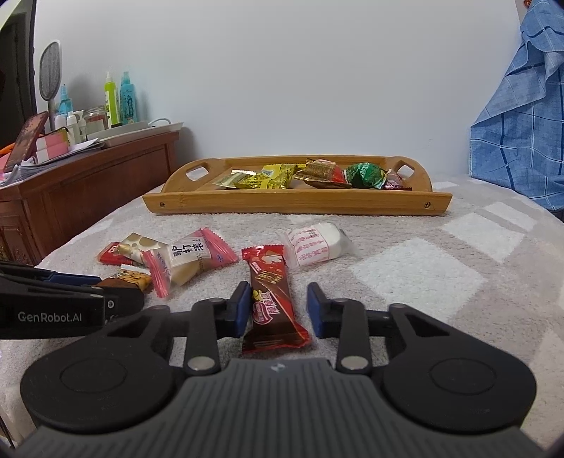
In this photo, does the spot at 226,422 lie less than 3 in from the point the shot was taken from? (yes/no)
Yes.
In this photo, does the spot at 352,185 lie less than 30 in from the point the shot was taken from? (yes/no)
Yes.
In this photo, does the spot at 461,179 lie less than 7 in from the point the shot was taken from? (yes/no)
No.
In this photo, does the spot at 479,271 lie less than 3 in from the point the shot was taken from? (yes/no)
No.
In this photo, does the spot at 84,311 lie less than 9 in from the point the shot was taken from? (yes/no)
Yes.
